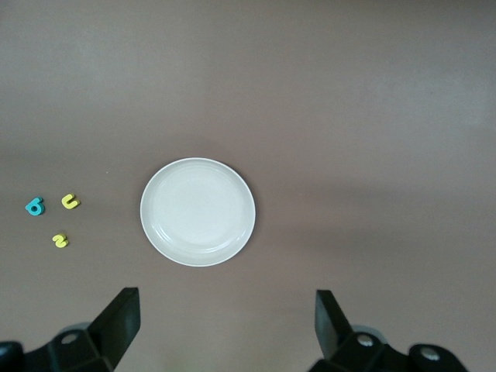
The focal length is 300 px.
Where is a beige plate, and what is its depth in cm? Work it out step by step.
Pixel: (197, 212)
Endpoints: (140, 212), (255, 212)
Apparent size = 255 - 140 = 115 px
Actual size ≈ 20.0 cm
Distance = focal length * actual size / apparent size = 300 * 20.0 / 115 = 52.2 cm
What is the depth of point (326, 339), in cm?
12.8
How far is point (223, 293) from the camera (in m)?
0.58
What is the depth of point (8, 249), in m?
0.56
